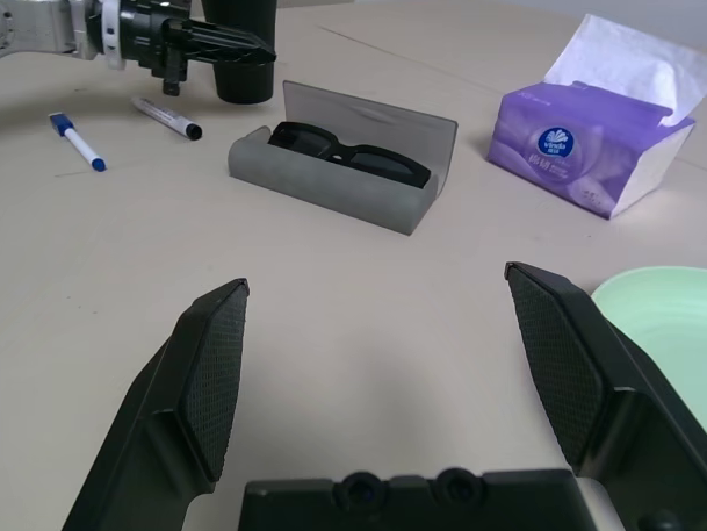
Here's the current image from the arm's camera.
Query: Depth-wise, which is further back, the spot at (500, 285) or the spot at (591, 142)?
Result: The spot at (591, 142)
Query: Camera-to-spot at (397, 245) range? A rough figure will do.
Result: ~31 cm
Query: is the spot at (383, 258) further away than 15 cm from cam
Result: Yes
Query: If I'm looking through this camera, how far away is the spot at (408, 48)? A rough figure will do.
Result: ~67 cm
